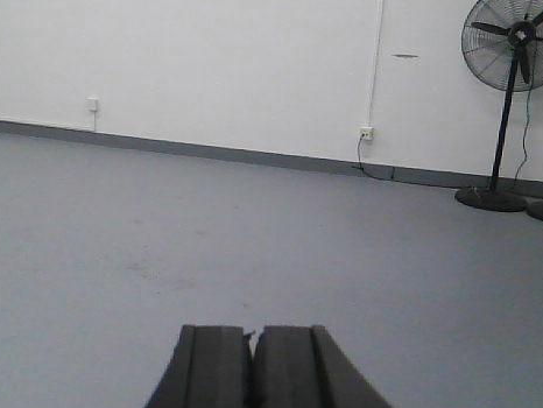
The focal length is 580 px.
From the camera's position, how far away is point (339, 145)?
154.26 inches

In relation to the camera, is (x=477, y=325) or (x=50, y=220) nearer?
(x=477, y=325)

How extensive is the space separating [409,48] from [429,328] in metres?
2.146

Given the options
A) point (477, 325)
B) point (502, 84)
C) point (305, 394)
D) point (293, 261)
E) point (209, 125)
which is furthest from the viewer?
point (209, 125)

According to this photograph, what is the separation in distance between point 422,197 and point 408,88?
71.8 cm

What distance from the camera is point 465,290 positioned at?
92.06 inches

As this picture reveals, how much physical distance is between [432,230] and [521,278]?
0.583 metres

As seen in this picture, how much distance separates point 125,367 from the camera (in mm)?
1691

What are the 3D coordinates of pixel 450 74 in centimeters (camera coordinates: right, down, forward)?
(109.1, -79.5, 361.6)

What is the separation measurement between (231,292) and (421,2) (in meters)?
2.311

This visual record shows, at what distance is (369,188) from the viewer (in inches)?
143.64

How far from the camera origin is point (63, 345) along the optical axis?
1.784m

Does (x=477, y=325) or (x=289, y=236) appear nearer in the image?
(x=477, y=325)

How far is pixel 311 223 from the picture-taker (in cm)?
298.9

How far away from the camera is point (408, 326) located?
80.12 inches

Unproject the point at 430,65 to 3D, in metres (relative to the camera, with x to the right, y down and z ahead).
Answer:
(0.977, -0.851, 3.634)

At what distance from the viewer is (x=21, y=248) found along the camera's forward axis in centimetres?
247.8

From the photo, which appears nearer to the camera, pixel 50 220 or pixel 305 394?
pixel 305 394

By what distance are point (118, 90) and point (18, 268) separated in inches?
88.36

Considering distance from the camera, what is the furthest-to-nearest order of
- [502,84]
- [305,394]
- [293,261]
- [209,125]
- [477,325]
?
[209,125] → [502,84] → [293,261] → [477,325] → [305,394]

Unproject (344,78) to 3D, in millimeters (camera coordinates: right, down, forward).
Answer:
(469, -812, 3792)

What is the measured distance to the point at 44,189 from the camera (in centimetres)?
327.4

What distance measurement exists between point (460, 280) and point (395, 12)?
189.8 centimetres
